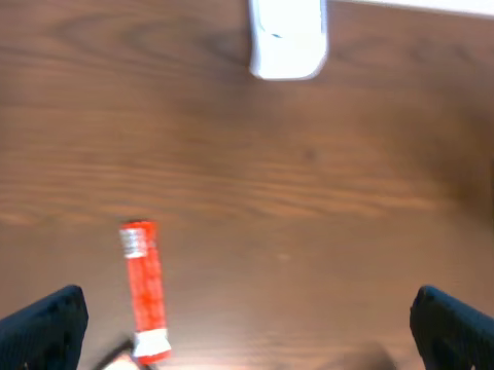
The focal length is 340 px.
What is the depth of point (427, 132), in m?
0.514
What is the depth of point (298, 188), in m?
0.453
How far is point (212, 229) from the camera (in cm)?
41.9
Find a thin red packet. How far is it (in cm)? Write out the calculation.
Pixel: (152, 350)
Endpoints: (131, 293), (162, 290)
Span in pixels = √((162 - 131)² + (293 - 290)²) = 31 px
Actual span ≈ 3.5 cm
Distance = focal length · actual span / span in pixels = 340 · 3.5 / 31 = 38.4 cm
